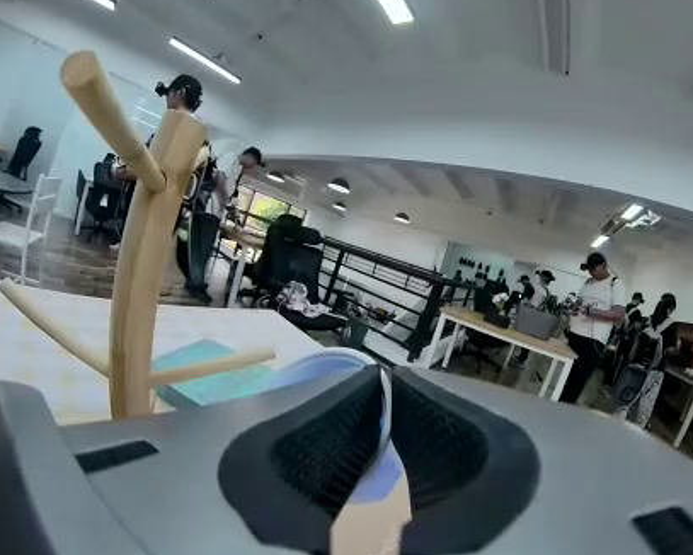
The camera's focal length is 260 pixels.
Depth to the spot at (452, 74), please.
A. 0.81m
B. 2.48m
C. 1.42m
B
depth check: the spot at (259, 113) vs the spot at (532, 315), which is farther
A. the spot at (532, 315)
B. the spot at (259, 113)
B
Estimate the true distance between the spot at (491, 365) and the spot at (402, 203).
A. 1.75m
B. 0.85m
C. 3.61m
C
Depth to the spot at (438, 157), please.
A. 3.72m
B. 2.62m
B
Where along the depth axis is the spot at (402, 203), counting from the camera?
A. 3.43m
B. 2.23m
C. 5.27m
C
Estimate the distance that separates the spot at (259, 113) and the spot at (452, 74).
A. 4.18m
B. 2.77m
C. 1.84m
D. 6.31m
A
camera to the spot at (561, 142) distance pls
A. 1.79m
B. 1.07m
A
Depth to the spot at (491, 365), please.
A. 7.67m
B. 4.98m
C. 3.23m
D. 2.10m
C
